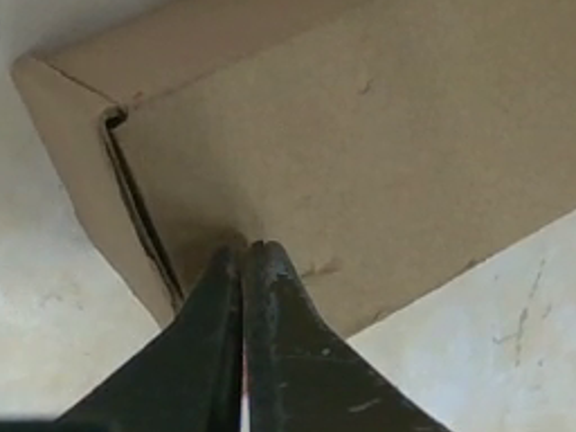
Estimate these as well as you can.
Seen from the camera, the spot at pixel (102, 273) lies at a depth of 24.0 cm.
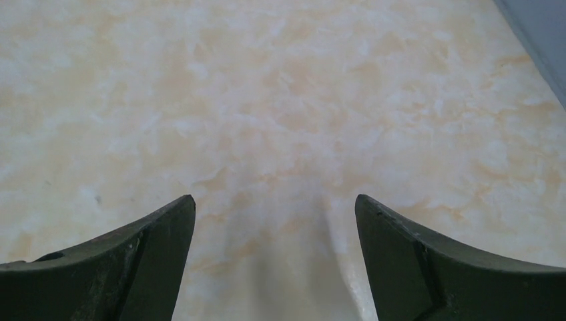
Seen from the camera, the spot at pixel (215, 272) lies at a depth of 19.1 cm.
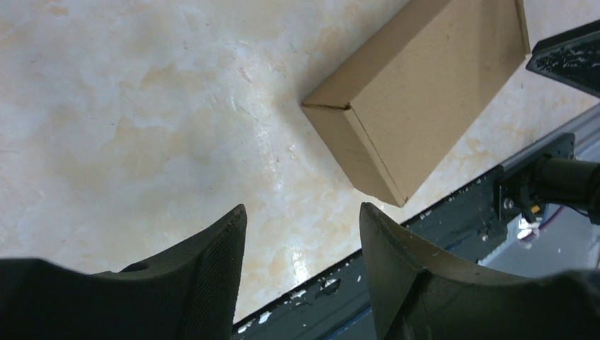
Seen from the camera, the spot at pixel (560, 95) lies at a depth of 42.3 cm.
